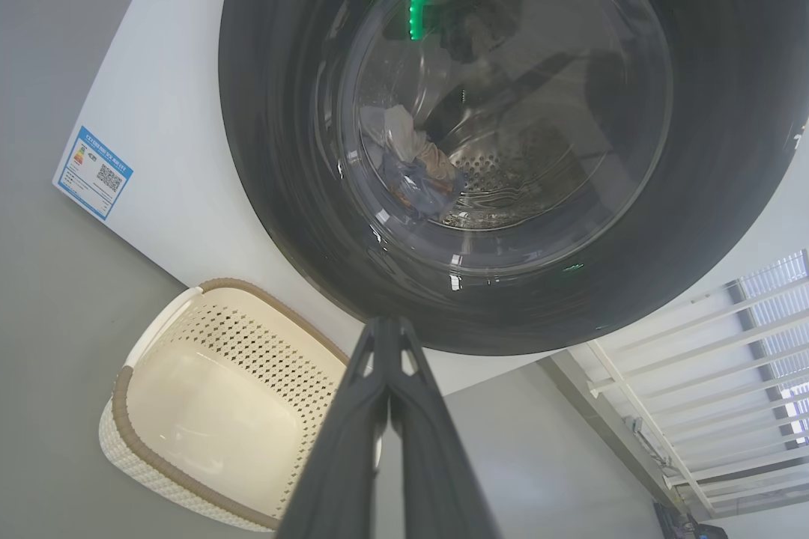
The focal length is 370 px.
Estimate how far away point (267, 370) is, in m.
0.536
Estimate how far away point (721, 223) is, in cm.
30.9
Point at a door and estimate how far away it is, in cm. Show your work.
Pixel: (727, 188)
Edges: (240, 177), (782, 177)
Size in the image = 782 - 240 = 542 px
Real size ≈ 46.8 cm
Depth = focal length · real size / size in the image = 370 · 46.8 / 542 = 31.9 cm
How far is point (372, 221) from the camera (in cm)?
40.2
